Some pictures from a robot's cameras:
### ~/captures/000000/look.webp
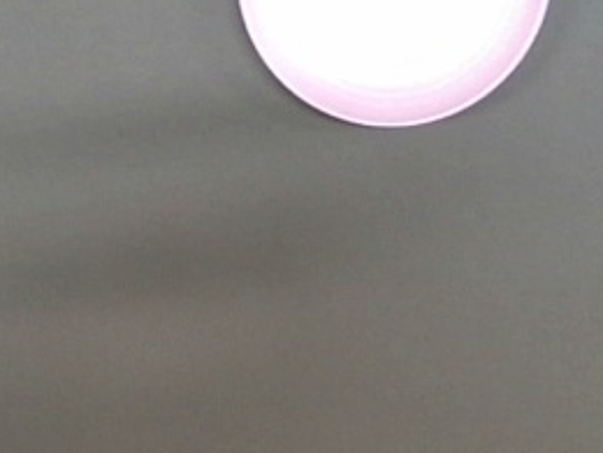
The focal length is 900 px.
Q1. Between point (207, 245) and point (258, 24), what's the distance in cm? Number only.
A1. 16.5

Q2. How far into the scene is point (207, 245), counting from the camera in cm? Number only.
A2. 64.7

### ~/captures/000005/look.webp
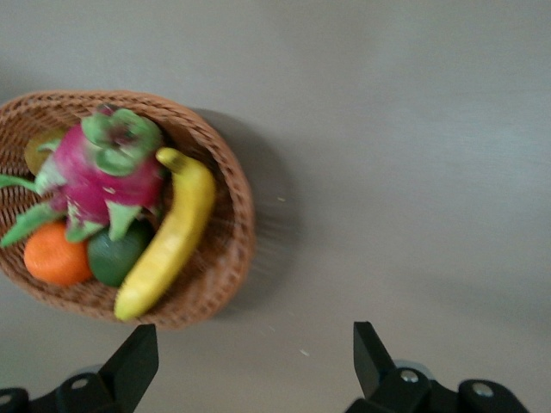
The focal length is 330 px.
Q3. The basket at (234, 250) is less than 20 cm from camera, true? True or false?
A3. False

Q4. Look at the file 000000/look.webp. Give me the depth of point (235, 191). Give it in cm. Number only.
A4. 63.4

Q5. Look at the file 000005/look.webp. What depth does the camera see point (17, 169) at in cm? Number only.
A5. 35.8

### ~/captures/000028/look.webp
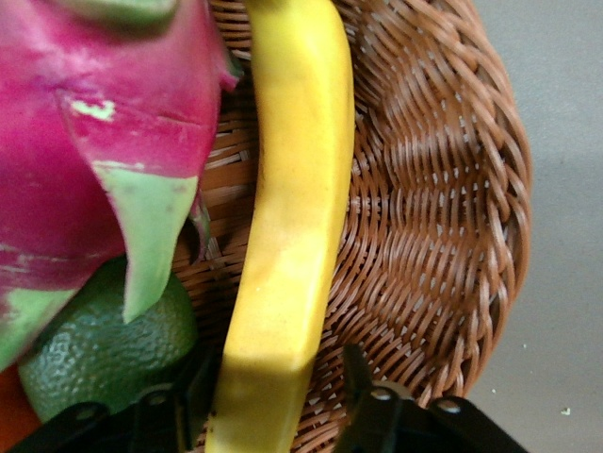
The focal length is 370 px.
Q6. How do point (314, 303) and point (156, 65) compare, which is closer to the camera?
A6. point (156, 65)

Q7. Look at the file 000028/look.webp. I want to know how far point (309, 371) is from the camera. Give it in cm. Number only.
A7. 13.4

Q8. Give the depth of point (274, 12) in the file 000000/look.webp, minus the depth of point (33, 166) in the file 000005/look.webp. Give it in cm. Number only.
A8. 23.6

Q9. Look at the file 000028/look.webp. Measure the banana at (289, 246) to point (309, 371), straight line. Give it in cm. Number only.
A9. 4.7

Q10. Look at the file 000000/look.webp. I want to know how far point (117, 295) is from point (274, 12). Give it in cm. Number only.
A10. 24.1

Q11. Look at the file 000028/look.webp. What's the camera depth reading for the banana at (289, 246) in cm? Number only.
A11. 12.9

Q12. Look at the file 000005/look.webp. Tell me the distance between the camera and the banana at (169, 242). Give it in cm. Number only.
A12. 33.0

